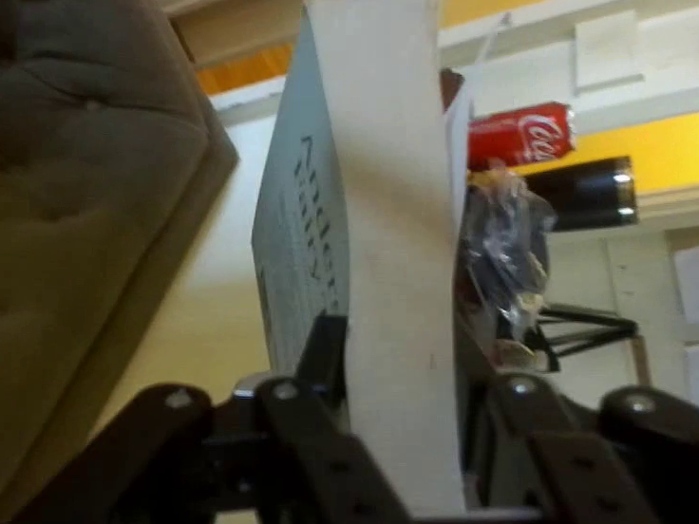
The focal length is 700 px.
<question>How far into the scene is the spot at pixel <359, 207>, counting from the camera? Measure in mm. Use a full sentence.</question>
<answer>From the lens, the spot at pixel <359, 207> is about 154 mm away.</answer>
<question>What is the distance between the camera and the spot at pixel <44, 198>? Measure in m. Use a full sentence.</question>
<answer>Along the camera's viewing axis, the spot at pixel <44, 198> is 0.775 m out.</answer>
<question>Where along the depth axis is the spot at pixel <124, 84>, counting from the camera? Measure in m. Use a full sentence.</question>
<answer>Along the camera's viewing axis, the spot at pixel <124, 84> is 0.853 m out.</answer>
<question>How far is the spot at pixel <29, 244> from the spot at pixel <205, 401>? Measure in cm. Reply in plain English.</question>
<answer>Straight-line distance, the spot at pixel <29, 244> to the spot at pixel <205, 401>: 68.9 cm.</answer>
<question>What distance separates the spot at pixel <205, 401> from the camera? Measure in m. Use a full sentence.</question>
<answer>The distance from the camera to the spot at pixel <205, 401> is 0.123 m.</answer>
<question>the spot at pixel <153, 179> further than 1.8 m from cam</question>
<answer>No</answer>
